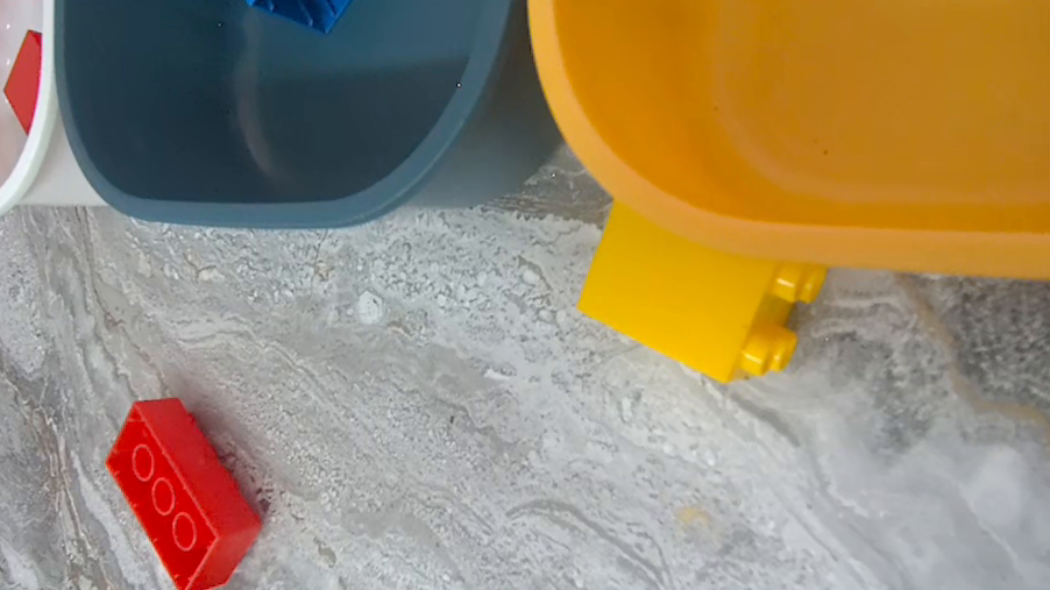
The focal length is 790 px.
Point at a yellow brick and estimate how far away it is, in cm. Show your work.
Pixel: (689, 306)
Endpoints: (592, 267), (793, 331)
Span in pixels = sqrt((793 - 592)**2 + (331 - 267)**2) = 211 px
Real span ~ 4.6 cm
Distance = focal length * real span / span in pixels = 790 * 4.6 / 211 = 17.2 cm
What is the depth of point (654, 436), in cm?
20.6
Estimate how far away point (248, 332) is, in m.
0.293
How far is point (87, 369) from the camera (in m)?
0.353
